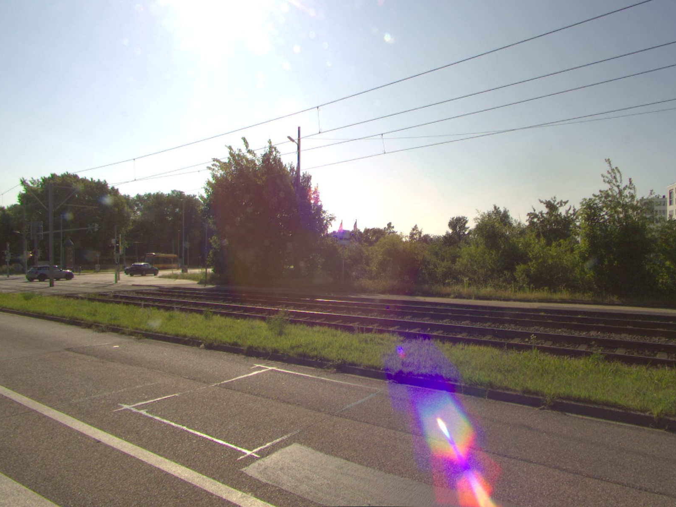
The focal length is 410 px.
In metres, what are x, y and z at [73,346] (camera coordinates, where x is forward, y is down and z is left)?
(8.11, 1.69, 4.98)

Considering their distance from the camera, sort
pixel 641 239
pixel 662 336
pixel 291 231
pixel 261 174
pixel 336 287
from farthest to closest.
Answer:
pixel 291 231 > pixel 261 174 > pixel 336 287 > pixel 641 239 > pixel 662 336

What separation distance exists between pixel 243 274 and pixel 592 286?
84.1 ft

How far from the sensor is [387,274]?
24795 millimetres

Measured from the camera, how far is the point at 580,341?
8.50m

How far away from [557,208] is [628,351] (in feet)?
107

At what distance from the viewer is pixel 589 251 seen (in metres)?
18.2

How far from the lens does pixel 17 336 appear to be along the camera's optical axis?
29.6 ft

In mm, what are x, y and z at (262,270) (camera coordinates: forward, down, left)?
(32958, 1268, 5924)

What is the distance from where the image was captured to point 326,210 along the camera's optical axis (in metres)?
30.3

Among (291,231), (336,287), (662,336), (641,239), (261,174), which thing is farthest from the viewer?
(291,231)

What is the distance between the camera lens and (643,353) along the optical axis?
25.0ft

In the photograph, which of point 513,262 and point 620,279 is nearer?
point 620,279

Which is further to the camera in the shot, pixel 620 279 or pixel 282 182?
pixel 282 182

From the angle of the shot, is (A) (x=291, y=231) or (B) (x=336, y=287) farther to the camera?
(A) (x=291, y=231)

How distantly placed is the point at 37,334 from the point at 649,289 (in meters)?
20.9

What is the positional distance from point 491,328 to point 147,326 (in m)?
8.40

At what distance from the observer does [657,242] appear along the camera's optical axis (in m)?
16.5

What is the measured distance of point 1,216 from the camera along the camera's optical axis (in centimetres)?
8287

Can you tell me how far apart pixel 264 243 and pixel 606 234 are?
22133 millimetres

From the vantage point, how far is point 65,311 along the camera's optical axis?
12348 millimetres

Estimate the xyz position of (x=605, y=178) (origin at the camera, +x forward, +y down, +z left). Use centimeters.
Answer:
(1740, -312, -1162)

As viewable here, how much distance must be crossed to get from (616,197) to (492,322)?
1052 cm
